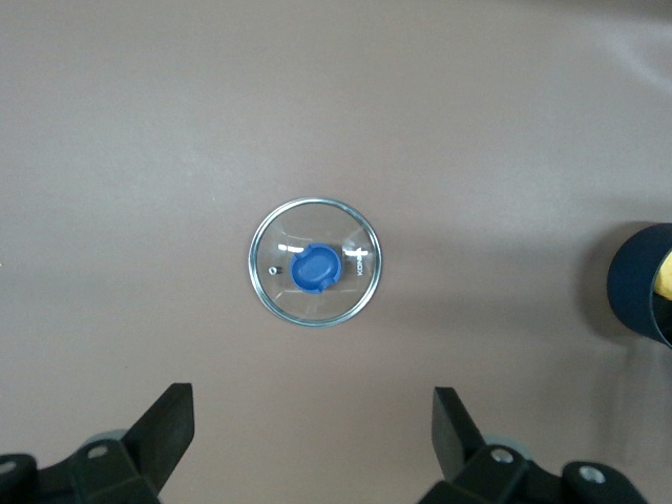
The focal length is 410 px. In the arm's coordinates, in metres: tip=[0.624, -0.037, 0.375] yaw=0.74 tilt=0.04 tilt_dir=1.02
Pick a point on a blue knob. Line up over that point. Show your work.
Blue knob: at (316, 268)
Spot straight below the gripper: (320, 287)
Offset right in the image: about -0.004 m
Offset up in the image: about 0.024 m
Image right, in the arm's axes = (cos(yaw), sin(yaw)) = (cos(0.74), sin(0.74)) = (0.738, 0.674)
Image up, in the arm's axes = (-sin(yaw), cos(yaw)) = (-0.674, 0.738)
Move = offset right * image right + offset up * image up = -0.004 * (0.738, 0.674) + 0.024 * (-0.674, 0.738) = (-0.019, 0.015) m
New position = tip + move = (0.624, -0.037) + (-0.019, 0.015) = (0.605, -0.022) m
Distance to move = sqrt((-0.019)^2 + 0.015^2) = 0.024 m
Lined up to begin with (within 0.02 m)? 0.024 >= 0.02, so no
